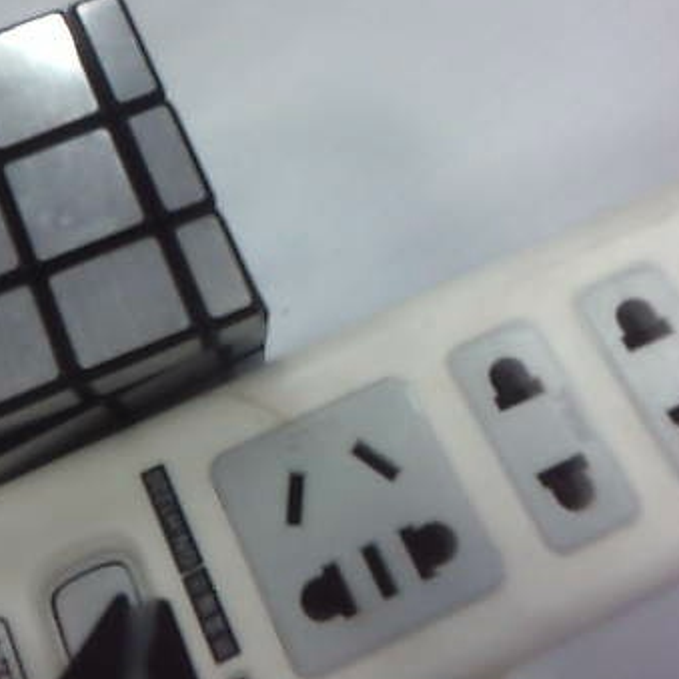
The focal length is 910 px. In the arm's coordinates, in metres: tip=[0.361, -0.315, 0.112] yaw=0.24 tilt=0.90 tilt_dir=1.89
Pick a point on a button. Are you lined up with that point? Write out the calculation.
Button: at (85, 597)
Going straight down, the gripper lands at: (191, 618)
Offset right in the image ≈ -0.016 m
Offset up in the image ≈ 0.003 m
Image right, in the arm's axes = (cos(yaw), sin(yaw)) = (cos(0.24), sin(0.24)) = (0.971, 0.238)
Image up, in the arm's axes = (-sin(yaw), cos(yaw)) = (-0.238, 0.971)
Move = offset right × image right + offset up × image up = -0.016 × (0.971, 0.238) + 0.003 × (-0.238, 0.971) = (-0.016, -0.001) m
Goal = tip + move = (0.361, -0.315) + (-0.016, -0.001) = (0.345, -0.316) m
Length of the move = √((-0.016)² + (-0.001)²) = 0.016 m
Lined up (within 0.02 m)? 0.016 < 0.02, so yes
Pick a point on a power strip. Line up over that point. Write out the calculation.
Power strip: at (433, 493)
Going straight down, the gripper lands at: (191, 618)
Offset right in the image ≈ 0.036 m
Offset up in the image ≈ 0.019 m
Image right, in the arm's axes = (cos(yaw), sin(yaw)) = (cos(0.24), sin(0.24)) = (0.971, 0.238)
Image up, in the arm's axes = (-sin(yaw), cos(yaw)) = (-0.238, 0.971)
Move = offset right × image right + offset up × image up = 0.036 × (0.971, 0.238) + 0.019 × (-0.238, 0.971) = (0.030, 0.027) m
Goal = tip + move = (0.361, -0.315) + (0.030, 0.027) = (0.391, -0.288) m
Length of the move = √(0.030² + 0.027²) = 0.040 m
Lined up already (within 0.02 m)? 0.040 ≥ 0.02, so no
